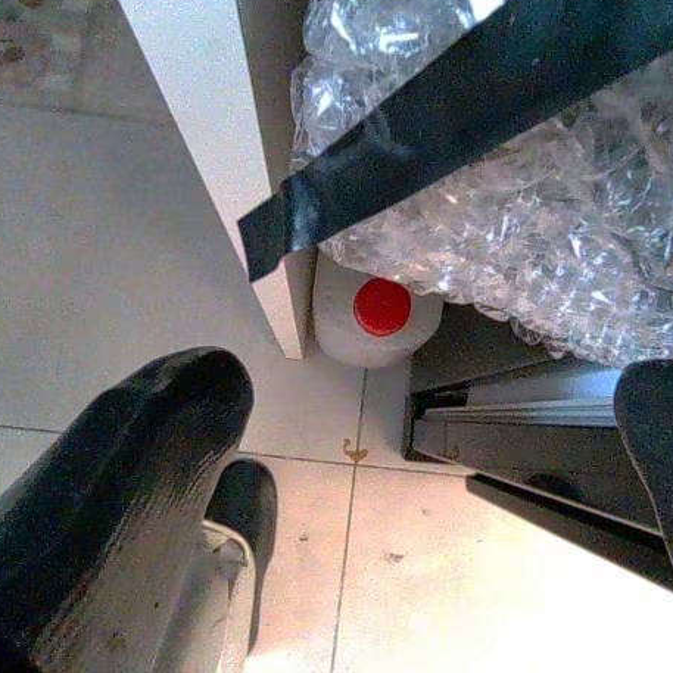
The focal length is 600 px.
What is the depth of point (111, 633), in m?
0.063
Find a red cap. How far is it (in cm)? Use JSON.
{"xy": [382, 301], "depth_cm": 46.8}
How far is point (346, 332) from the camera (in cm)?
49.5
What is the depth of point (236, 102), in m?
0.145
